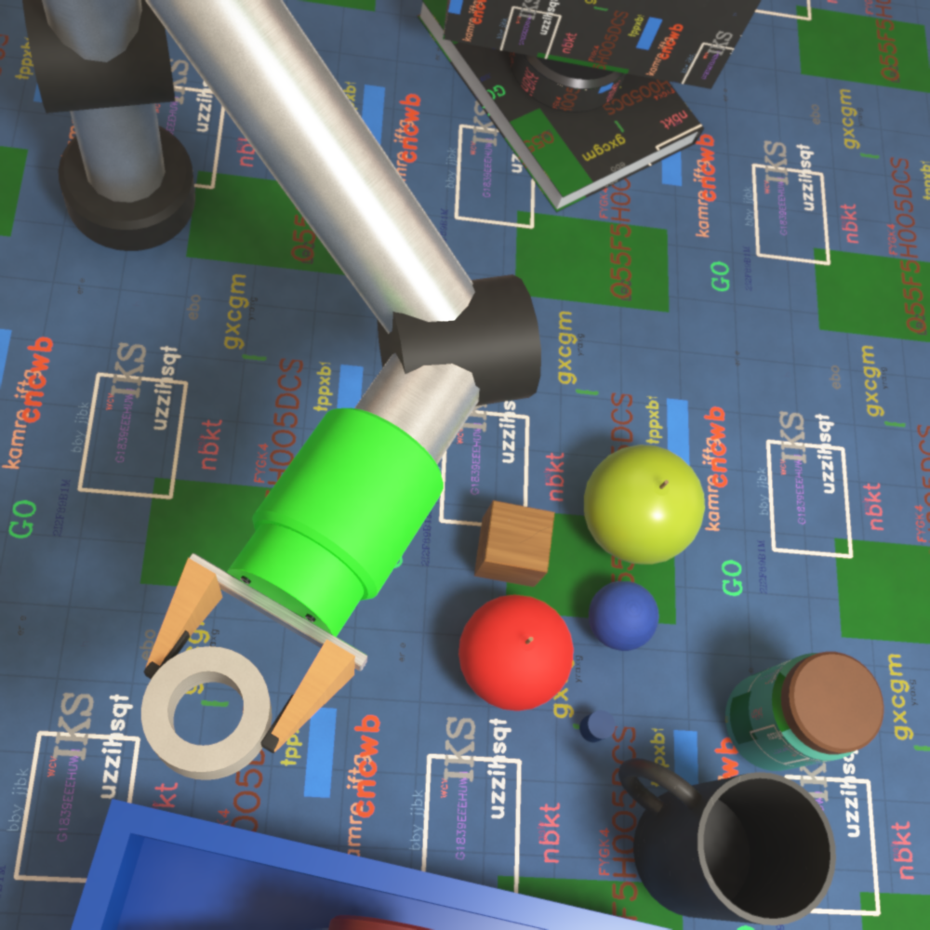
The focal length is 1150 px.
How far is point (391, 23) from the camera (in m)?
0.855
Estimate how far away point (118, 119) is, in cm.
65.4
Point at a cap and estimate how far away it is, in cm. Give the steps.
Pixel: (597, 726)
Edge pixels: (581, 734), (613, 718)
Size in the image = sqrt((613 - 581)**2 + (734 - 718)**2) = 36 px
True size ~ 2.2 cm
Distance from the camera = focal length * true size / size in the image = 1150 * 2.2 / 36 = 70.3 cm
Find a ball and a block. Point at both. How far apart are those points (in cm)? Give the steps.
Ball: at (623, 616), depth ~ 68.7 cm
Block: at (514, 544), depth ~ 69.4 cm
Offset in the image plane ~ 7.7 cm
Depth offset = 69.4 - 68.7 = 0.7 cm
Distance = sqrt(offset in the image plane**2 + depth offset**2) = sqrt(7.7**2 + 0.7**2) = 7.7 cm
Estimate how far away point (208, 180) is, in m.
0.787
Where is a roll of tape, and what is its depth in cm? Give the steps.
Pixel: (189, 676)
Edge pixels: (171, 658), (243, 767)
Size in the image = sqrt((243 - 171)**2 + (767 - 658)**2) = 131 px
True size ~ 5.6 cm
Distance from the camera = focal length * true size / size in the image = 1150 * 5.6 / 131 = 49.2 cm
